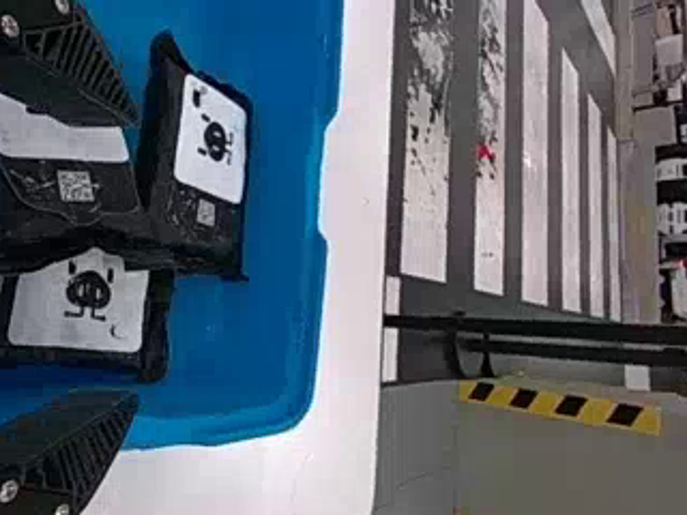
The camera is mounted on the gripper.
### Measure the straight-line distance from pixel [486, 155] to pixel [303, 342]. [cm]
260.5 cm.

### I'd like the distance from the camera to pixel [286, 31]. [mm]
322 mm.

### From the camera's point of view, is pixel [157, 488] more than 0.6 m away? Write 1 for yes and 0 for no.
0

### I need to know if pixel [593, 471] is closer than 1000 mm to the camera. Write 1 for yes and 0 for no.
0

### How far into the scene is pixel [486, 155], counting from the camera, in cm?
268.2 cm.

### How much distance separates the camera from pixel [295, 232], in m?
0.298 m.

